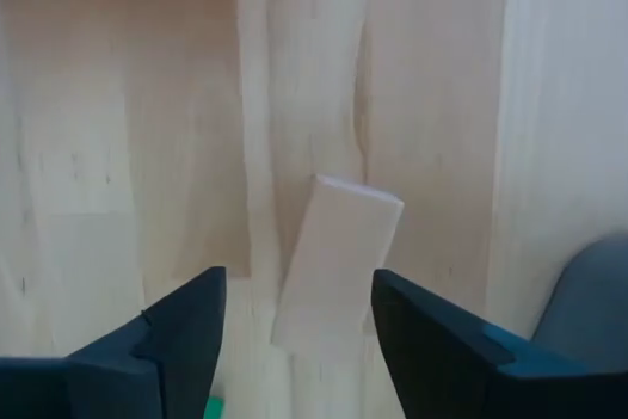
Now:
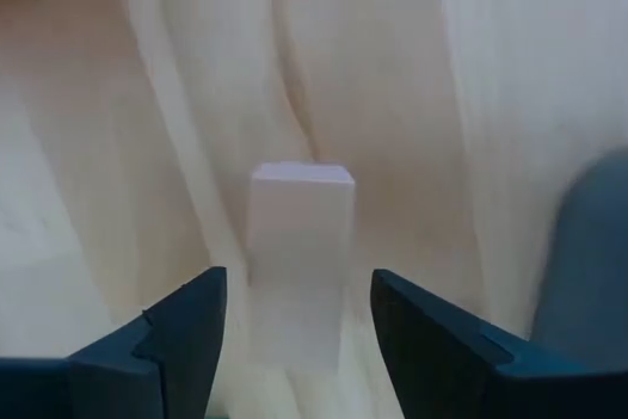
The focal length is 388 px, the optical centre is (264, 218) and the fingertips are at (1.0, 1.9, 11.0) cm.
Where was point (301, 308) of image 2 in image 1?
[332, 305]
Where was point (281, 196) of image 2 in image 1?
[339, 203]
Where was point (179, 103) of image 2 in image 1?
[259, 104]
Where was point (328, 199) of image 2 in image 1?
[375, 215]
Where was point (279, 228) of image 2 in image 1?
[332, 231]
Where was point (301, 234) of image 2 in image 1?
[349, 240]
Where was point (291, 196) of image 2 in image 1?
[348, 205]
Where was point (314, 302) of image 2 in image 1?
[345, 302]
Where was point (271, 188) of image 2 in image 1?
[333, 194]
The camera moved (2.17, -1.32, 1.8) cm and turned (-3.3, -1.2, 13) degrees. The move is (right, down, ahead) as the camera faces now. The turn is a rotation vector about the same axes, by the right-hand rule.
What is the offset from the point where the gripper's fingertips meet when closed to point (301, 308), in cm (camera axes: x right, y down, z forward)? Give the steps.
Match in image 1: (332, 305)
Lens distortion: small
Without the rotation = (332, 305) rotated by (3.3, 1.2, -13) degrees = (355, 264)
Shift in x = 355 - 301 = 54 px
Pixels from centre = 355 - 264 = 91 px
Depth = (focal length × move right - pixels from centre × move ahead) / shift = (388 × 2.17 - 91 × 1.8) / 54 = (841.96 - 163.8) / 54 = 678.16 / 54 = 12.6 cm
Right of the camera = (x - centre x) × depth / focal length = (301 - 264) × 12.6 / 388 = 1.2 cm
Down from the camera = (y - centre y) × depth / focal length = (308 - 218) × 12.6 / 388 = 2.9 cm
Offset = (right, down, depth) - fingertips = (1.2, 2.9, 12.6) - (1.0, 1.9, 11.0) = (0.2, 1.0, 1.6) cm
If I closed now, would that point be between the fingertips? maybe
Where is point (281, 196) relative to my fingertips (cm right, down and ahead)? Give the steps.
Match in image 1: (339, 203)
Lens distortion: small
Without the rotation = (339, 203) rotated by (3.3, 1.2, -13) degrees = (340, 163)
Shift in x = 340 - 281 = 59 px
Pixels from centre = 340 - 264 = 76 px
Depth = (focal length × move right - pixels from centre × move ahead) / shift = (388 × 2.17 - 76 × 1.8) / 59 = (841.96 - 136.8) / 59 = 705.16 / 59 = 12.0 cm
Right of the camera = (x - centre x) × depth / focal length = (281 - 264) × 12.0 / 388 = 0.5 cm
Down from the camera = (y - centre y) × depth / focal length = (196 - 218) × 12.0 / 388 = -0.7 cm
Offset = (right, down, depth) - fingertips = (0.5, -0.7, 12.0) - (1.0, 1.9, 11.0) = (-0.5, -2.6, 1.0) cm
If I closed now, would that point be between the fingertips? no
